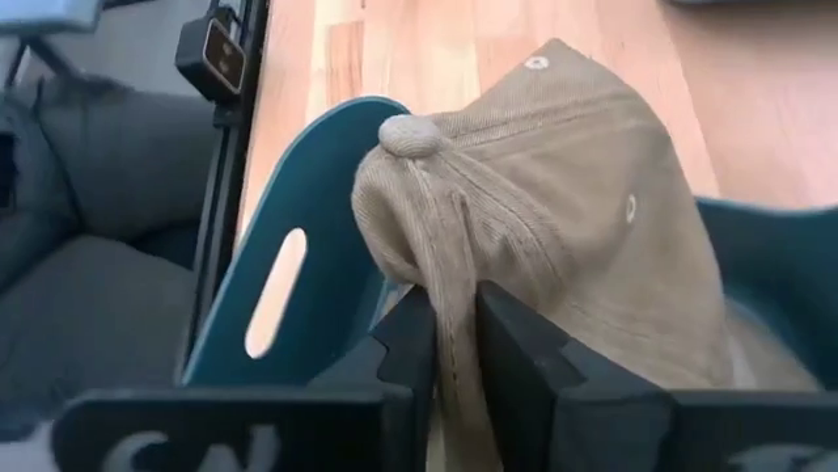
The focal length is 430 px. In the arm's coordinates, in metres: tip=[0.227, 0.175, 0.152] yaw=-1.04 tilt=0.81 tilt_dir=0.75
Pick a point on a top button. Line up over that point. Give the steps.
Top button: at (409, 134)
Where the gripper would land: (458, 306)
Error right in the image ~ -0.007 m
Error up in the image ~ 0.034 m
Image right, in the arm's axes = (cos(yaw), sin(yaw)) = (cos(-1.04), sin(-1.04)) = (0.506, -0.862)
Image up, in the arm's axes = (-sin(yaw), cos(yaw)) = (0.862, 0.506)
Move = error right * image right + error up * image up = -0.007 * (0.506, -0.862) + 0.034 * (0.862, 0.506) = (0.026, 0.023) m
New position = tip + move = (0.227, 0.175) + (0.026, 0.023) = (0.253, 0.198) m
Length of the move = sqrt(0.026**2 + 0.023**2) = 0.035 m
Lined up already (within 0.02 m)? 0.035 >= 0.02, so no
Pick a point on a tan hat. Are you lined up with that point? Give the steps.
Tan hat: at (563, 171)
Where the gripper would land: (458, 306)
Error right in the image ~ 0.030 m
Error up in the image ~ 0.035 m
Image right, in the arm's axes = (cos(yaw), sin(yaw)) = (cos(-1.04), sin(-1.04)) = (0.506, -0.862)
Image up, in the arm's axes = (-sin(yaw), cos(yaw)) = (0.862, 0.506)
Move = error right * image right + error up * image up = 0.030 * (0.506, -0.862) + 0.035 * (0.862, 0.506) = (0.045, -0.008) m
New position = tip + move = (0.227, 0.175) + (0.045, -0.008) = (0.272, 0.167) m
Length of the move = sqrt(0.045**2 + (-0.008)**2) = 0.046 m
Lined up (within 0.02 m)? 0.046 >= 0.02, so no
